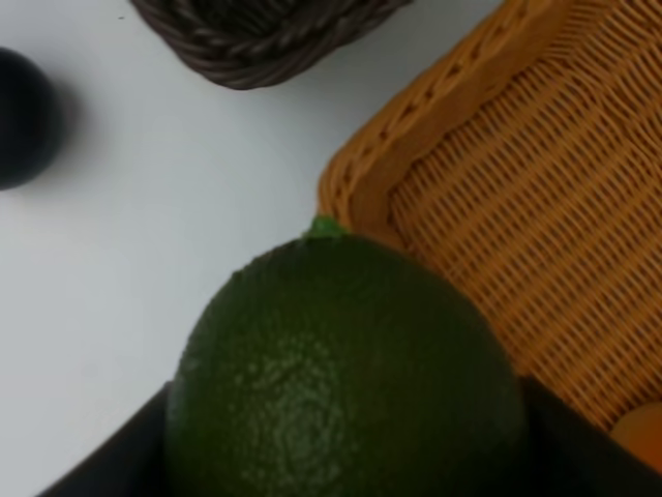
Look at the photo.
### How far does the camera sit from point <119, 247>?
Close to 31.4 cm.

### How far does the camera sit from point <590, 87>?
Close to 31.3 cm.

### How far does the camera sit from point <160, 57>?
Close to 31.0 cm.

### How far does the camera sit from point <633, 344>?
Close to 32.8 cm.

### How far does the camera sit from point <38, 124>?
Close to 27.8 cm.

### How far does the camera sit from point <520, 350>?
Close to 31.9 cm.

